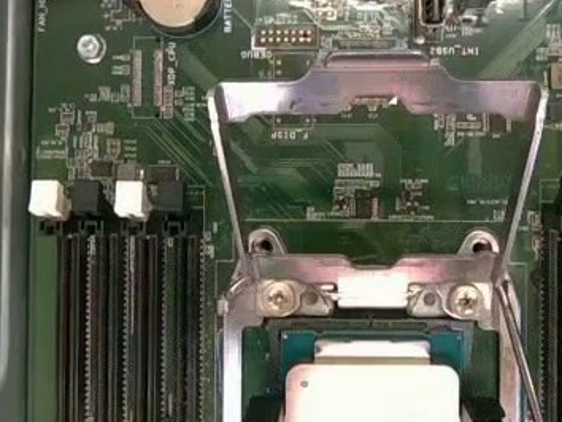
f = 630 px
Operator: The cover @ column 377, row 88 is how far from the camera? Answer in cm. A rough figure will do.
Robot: 16 cm
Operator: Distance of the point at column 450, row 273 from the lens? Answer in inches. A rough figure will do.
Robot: 6 in
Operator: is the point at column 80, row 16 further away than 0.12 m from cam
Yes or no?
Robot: yes
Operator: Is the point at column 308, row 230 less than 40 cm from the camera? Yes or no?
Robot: yes
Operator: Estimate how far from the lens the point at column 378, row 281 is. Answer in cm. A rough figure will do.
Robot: 15 cm
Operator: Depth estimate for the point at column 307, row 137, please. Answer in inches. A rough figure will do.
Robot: 6 in
